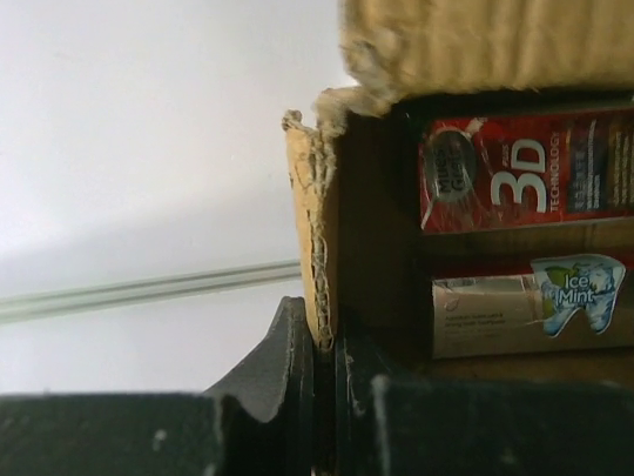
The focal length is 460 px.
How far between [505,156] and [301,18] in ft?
1.59

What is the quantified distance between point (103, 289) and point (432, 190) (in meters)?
0.70

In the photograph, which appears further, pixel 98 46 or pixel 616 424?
pixel 98 46

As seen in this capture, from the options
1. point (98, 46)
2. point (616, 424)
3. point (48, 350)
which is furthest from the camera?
point (48, 350)

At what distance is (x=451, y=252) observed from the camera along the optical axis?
0.745ft

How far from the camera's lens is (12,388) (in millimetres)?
635

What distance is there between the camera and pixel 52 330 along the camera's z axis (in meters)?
0.71

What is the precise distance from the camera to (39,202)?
25.31 inches

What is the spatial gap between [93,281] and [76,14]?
413 mm

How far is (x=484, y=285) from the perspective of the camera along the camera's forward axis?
8.47 inches

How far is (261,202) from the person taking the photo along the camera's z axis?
2.566 feet

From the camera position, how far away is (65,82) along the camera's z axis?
0.56 m

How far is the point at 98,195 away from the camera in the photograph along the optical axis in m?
0.67

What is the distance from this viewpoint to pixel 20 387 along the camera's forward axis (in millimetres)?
638

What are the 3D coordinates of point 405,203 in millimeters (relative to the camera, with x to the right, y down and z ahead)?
(43, -16, 220)

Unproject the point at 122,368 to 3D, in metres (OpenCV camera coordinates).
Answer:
(-0.287, 0.193, 0.683)

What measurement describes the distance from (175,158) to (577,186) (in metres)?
0.57

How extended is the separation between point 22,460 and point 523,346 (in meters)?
0.23

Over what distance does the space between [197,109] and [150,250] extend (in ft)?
0.85

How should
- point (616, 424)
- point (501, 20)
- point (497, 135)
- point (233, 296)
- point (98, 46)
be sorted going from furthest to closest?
point (233, 296) → point (98, 46) → point (497, 135) → point (501, 20) → point (616, 424)

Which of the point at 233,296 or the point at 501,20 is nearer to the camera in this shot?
the point at 501,20

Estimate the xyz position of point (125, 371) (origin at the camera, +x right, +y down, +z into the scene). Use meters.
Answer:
(-0.282, 0.197, 0.680)

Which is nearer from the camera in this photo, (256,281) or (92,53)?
(92,53)
